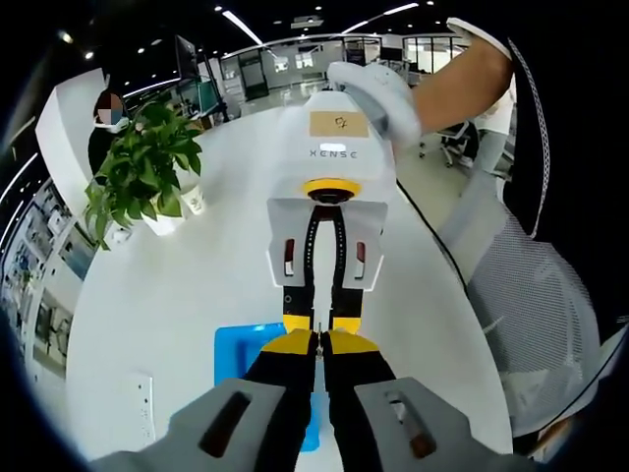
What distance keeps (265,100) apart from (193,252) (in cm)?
498.9

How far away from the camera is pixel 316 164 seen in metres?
0.084

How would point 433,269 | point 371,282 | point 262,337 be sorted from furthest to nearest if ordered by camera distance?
1. point 433,269
2. point 262,337
3. point 371,282

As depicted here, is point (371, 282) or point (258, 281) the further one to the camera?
point (258, 281)

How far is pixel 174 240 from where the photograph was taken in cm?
45.6

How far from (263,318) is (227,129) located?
1305 mm

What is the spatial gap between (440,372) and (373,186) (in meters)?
0.273

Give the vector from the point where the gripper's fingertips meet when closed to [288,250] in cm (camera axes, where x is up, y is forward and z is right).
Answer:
(4.9, 3.2, -2.5)

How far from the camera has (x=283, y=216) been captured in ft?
0.480

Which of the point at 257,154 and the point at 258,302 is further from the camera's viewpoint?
the point at 257,154

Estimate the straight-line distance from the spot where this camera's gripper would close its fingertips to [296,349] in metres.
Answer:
0.034

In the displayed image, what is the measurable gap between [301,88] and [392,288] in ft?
18.909

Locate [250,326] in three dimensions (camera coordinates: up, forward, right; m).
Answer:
(-0.115, 0.240, -0.088)

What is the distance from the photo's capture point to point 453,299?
0.881 feet

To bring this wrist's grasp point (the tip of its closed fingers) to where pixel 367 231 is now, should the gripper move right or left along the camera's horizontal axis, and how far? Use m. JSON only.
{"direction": "right", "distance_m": 0.031}

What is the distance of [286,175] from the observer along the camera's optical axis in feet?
0.293

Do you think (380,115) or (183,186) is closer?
(380,115)

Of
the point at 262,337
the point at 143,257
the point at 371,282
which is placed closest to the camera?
the point at 371,282

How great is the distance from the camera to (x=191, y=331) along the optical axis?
28.7cm

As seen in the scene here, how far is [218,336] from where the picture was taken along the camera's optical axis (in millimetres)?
231

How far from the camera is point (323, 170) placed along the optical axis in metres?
0.085

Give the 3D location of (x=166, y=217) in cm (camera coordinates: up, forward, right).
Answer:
(5.3, 45.1, -41.0)

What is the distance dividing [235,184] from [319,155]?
57.9 cm

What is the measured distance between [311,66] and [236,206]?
18.922 feet

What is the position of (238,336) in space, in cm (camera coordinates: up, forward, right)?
(-14.2, 25.7, -11.4)

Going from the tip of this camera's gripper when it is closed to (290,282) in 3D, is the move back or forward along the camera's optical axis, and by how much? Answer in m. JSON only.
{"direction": "forward", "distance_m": 0.030}

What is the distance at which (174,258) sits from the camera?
0.411 metres
